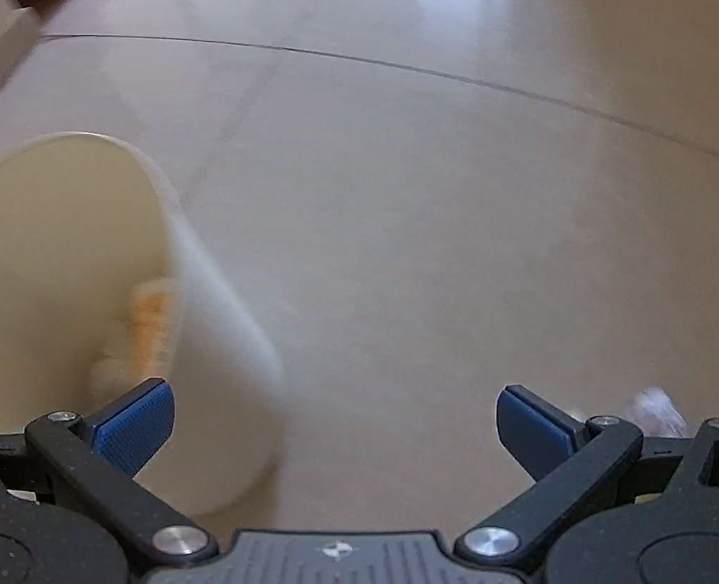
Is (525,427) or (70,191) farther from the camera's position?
(70,191)

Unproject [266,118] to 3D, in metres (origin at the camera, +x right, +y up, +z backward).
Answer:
(-0.112, 0.209, -0.604)

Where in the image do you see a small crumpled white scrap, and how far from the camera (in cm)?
[656, 410], 40.6 cm

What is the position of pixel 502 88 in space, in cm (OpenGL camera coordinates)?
(17.3, 24.0, -57.5)

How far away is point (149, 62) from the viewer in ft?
2.280

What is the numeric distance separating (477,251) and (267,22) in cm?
47.4

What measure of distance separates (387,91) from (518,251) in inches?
10.12

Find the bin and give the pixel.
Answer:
[220, 339]

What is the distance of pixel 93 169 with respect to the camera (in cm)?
28.5

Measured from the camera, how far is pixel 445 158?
1.785 ft

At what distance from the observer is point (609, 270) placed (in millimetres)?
467

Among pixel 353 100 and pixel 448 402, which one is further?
pixel 353 100

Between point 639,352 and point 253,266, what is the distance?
384mm

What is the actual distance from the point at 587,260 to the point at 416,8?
430 mm

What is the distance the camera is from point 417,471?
1.385ft

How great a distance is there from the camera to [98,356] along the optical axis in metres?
0.432

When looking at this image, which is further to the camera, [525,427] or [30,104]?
[30,104]

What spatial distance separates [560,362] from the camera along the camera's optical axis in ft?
1.445

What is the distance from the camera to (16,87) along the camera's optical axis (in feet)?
2.454
